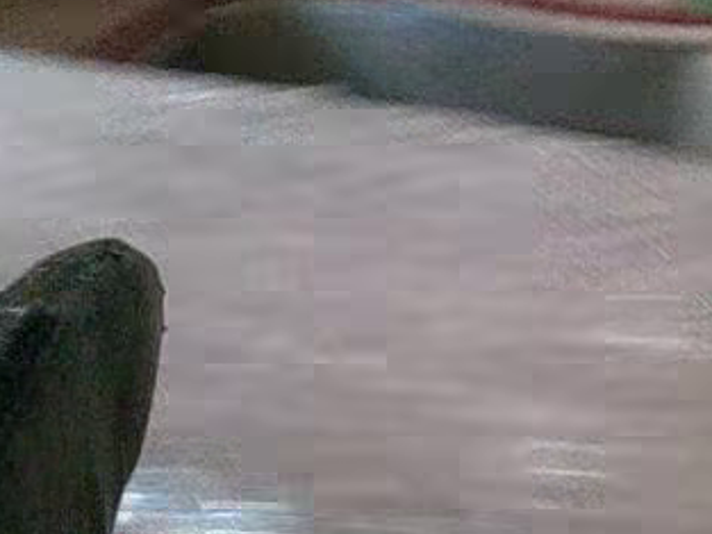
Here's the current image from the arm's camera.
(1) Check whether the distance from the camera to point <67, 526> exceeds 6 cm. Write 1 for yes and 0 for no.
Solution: 1
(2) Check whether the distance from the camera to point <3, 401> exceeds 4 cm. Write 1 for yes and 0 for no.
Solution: 1
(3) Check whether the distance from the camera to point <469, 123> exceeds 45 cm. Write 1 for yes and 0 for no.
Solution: 0
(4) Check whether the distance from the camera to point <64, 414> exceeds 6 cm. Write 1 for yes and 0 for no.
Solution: 1
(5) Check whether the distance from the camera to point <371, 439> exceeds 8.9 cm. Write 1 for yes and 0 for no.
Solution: 1
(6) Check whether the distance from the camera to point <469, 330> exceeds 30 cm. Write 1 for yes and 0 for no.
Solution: 0
